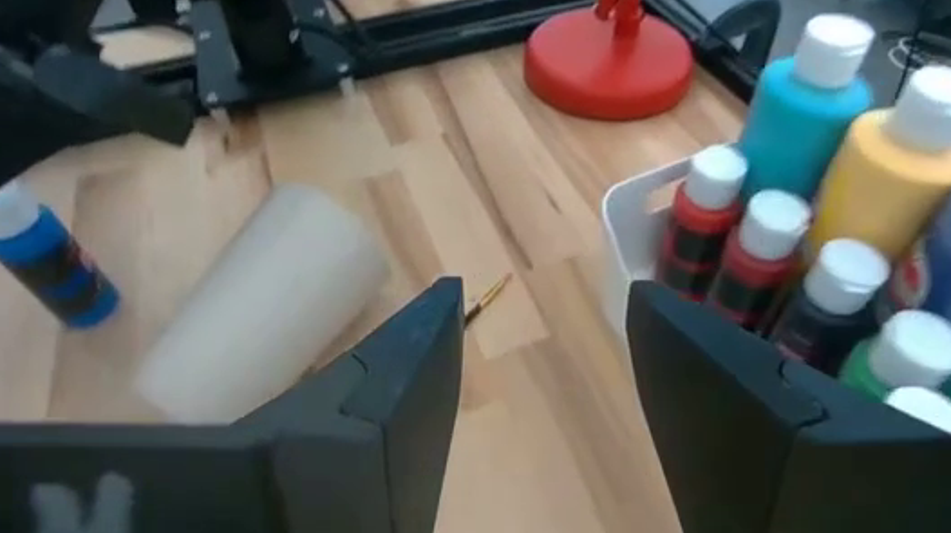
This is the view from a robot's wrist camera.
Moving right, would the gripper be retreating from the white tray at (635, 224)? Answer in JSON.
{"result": false}
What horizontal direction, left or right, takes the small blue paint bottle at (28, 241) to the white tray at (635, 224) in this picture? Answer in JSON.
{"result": "right"}
